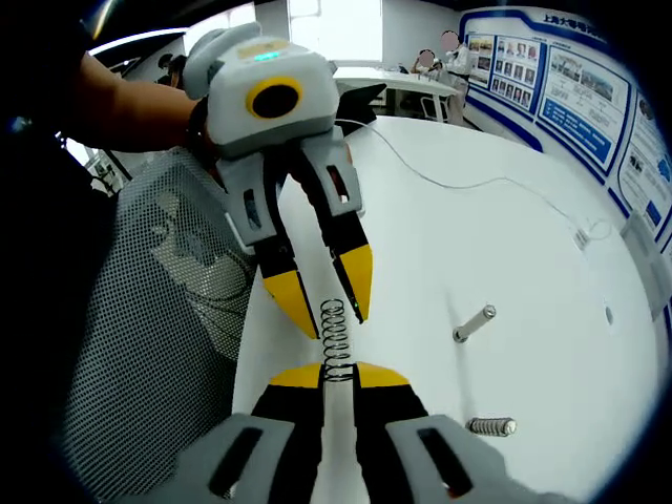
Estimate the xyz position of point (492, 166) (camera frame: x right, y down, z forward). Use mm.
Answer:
(358, -218, 394)

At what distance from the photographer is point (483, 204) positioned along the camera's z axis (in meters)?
0.304

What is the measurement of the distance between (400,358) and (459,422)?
0.285ft

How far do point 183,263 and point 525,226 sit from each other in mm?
491

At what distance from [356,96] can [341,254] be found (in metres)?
0.445

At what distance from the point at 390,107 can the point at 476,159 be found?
3114mm

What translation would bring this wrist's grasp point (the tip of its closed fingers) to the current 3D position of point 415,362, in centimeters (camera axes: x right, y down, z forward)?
(6.3, 3.0, 4.7)

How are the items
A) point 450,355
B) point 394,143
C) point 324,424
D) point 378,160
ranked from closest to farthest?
1. point 324,424
2. point 450,355
3. point 378,160
4. point 394,143

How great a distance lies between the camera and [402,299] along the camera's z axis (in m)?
0.212

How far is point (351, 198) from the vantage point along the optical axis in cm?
13.1

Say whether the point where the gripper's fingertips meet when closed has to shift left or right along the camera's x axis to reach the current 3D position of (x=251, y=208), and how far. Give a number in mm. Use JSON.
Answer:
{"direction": "left", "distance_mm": 57}

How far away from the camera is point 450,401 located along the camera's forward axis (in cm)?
14.7

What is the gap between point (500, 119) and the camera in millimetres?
2069

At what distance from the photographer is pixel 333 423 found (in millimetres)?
144

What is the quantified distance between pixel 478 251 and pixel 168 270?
1.174 feet

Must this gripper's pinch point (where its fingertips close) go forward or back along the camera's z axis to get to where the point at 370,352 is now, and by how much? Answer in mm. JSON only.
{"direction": "forward", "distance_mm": 56}

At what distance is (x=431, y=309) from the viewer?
0.667 feet

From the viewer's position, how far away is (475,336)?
0.596 ft

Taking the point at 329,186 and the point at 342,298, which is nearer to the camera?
the point at 329,186

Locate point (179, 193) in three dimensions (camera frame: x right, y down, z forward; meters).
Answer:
(-0.170, -0.069, 0.181)

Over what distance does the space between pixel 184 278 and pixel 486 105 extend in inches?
159.77

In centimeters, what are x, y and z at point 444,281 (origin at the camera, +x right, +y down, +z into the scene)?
(11.4, 2.4, 22.2)

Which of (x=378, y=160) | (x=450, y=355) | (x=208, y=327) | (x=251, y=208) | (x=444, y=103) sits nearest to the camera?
(x=251, y=208)

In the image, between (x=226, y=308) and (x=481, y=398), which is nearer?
(x=481, y=398)

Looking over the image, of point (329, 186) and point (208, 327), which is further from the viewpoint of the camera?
point (208, 327)

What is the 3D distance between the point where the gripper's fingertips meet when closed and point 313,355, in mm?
67

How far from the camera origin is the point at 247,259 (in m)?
0.260
